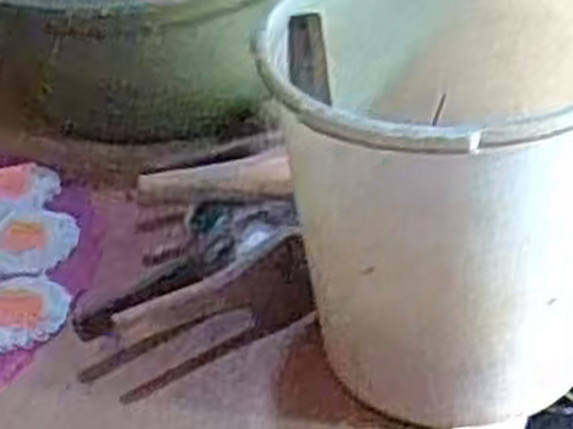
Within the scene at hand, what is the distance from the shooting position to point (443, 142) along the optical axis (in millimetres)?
547

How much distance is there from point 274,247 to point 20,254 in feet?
0.778

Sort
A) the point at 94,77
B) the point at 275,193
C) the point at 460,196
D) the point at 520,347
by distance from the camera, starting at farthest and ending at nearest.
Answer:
the point at 94,77 → the point at 275,193 → the point at 520,347 → the point at 460,196

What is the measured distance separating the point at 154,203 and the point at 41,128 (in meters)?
0.216

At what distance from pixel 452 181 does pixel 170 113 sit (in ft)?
1.756

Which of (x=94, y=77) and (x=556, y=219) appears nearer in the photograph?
(x=556, y=219)

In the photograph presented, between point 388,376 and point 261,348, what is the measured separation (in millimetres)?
135

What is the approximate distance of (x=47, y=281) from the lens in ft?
2.882

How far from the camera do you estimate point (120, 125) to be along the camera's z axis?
105.3 cm

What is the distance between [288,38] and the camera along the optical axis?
694 mm

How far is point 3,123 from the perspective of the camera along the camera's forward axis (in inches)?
42.07

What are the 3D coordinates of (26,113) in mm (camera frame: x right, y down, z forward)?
(-250, -96, 1061)

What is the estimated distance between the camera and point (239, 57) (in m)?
1.016

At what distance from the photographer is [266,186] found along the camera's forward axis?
87.5 cm

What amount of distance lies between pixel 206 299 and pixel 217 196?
4.61 inches

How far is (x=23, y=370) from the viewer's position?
79.1cm

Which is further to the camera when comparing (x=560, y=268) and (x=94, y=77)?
(x=94, y=77)

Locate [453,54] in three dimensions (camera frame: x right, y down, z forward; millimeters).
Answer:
(114, -109, 747)

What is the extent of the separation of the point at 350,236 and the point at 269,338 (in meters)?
0.199

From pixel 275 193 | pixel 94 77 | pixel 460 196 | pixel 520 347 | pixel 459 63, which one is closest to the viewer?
pixel 460 196

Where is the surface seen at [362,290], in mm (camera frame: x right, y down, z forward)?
(46, 46, 660)

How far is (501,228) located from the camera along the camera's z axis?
0.600 m
